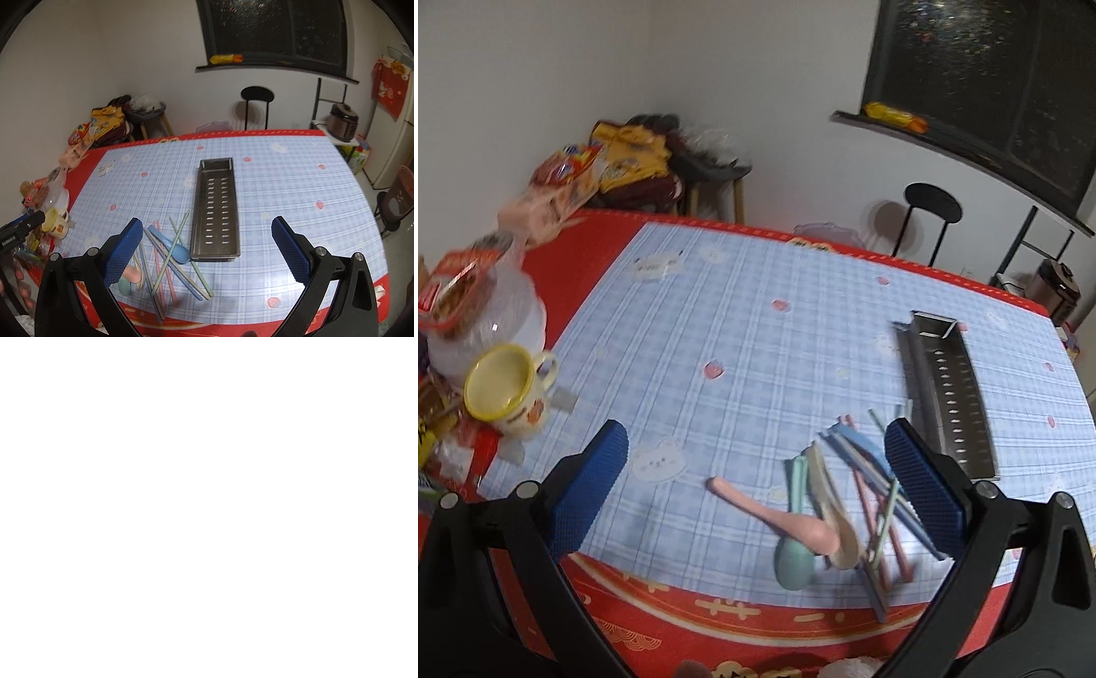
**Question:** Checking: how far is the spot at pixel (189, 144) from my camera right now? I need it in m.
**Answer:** It's about 0.617 m away.

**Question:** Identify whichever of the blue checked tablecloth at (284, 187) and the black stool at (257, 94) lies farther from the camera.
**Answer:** I think the black stool.

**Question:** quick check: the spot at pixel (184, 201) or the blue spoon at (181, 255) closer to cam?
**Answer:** The blue spoon at (181, 255), I think.

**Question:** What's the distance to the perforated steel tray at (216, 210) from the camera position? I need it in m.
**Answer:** It's about 0.394 m away.

